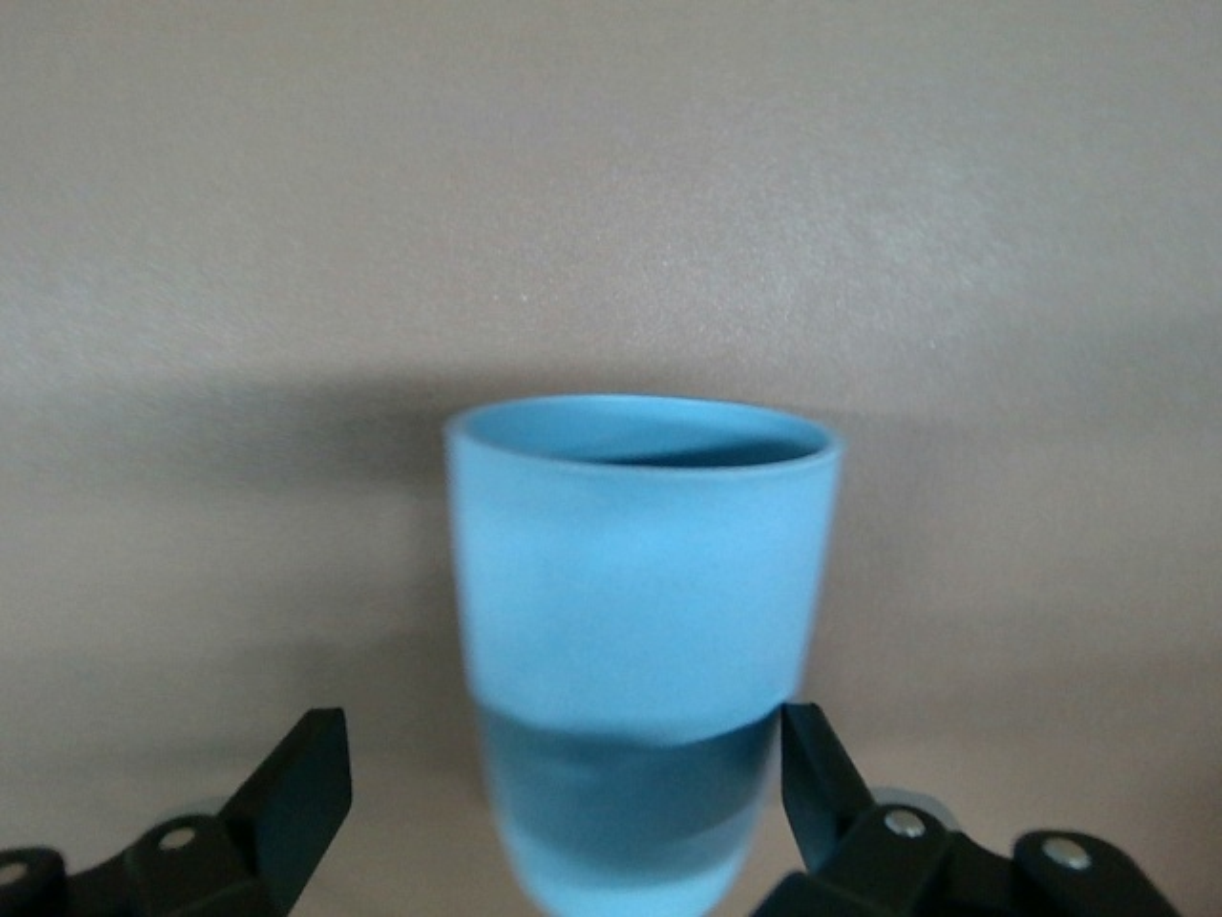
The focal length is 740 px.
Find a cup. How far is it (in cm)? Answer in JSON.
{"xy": [640, 633], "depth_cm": 12.6}
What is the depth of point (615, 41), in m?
0.172
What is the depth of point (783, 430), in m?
0.170
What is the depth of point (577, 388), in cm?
18.4
